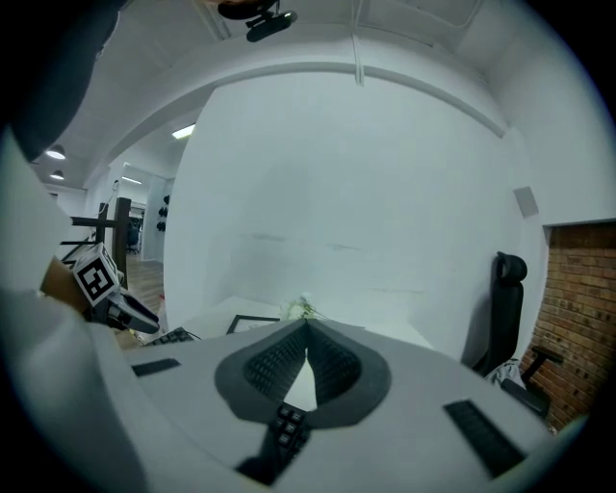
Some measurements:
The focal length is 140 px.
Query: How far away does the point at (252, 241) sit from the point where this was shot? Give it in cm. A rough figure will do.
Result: 60 centimetres
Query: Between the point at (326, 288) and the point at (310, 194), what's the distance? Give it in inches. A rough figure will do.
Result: 15 inches
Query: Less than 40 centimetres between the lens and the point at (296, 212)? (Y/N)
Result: N
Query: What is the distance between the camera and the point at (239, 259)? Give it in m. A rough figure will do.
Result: 0.61 metres
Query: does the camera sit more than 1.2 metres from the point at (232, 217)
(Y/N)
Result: N
